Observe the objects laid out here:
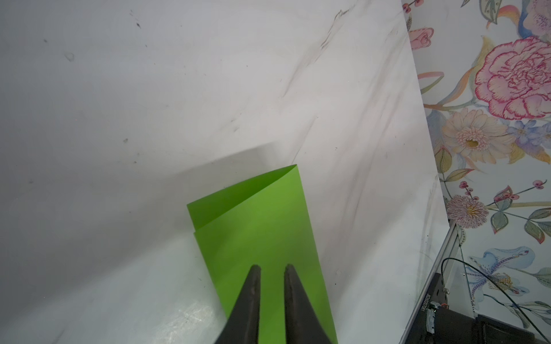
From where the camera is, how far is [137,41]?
13.3 cm

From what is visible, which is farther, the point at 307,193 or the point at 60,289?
the point at 307,193

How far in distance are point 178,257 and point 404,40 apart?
1.920 feet

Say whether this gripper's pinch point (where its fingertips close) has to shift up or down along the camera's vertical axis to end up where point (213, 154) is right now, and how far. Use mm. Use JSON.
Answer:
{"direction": "up", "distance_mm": 61}

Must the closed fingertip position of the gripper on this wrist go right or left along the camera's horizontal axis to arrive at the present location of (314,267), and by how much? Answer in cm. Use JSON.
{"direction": "right", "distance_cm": 3.9}

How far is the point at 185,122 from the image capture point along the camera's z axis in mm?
146

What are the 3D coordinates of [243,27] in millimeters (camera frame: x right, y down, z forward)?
(-28, -126, 185)

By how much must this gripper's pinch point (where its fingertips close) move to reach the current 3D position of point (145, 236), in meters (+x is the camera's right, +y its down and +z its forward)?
(-0.082, -0.008, 0.032)

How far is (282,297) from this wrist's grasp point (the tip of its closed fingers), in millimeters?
70

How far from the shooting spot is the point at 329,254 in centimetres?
22.8

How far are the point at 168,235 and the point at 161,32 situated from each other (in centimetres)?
13.8

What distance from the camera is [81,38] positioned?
0.12 m

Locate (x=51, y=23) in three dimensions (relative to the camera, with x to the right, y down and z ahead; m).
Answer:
(-0.125, -0.076, 0.109)

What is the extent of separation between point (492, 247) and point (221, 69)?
763 mm

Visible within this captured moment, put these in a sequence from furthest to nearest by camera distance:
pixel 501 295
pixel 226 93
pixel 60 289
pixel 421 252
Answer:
pixel 501 295, pixel 421 252, pixel 226 93, pixel 60 289

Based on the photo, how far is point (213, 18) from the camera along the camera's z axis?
6.62 inches

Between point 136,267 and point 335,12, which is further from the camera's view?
point 335,12

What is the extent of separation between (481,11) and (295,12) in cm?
48.2

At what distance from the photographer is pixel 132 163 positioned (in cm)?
12.5

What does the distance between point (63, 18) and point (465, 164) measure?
741mm

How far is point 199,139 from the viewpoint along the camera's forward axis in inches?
5.96

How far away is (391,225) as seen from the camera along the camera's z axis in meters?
0.32

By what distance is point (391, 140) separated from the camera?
0.35 meters

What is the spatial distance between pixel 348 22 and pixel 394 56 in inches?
6.55

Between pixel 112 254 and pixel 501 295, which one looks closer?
pixel 112 254

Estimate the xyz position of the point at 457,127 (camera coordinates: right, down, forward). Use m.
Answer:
(0.474, -0.095, 0.494)

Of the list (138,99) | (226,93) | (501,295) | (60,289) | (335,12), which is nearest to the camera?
(60,289)
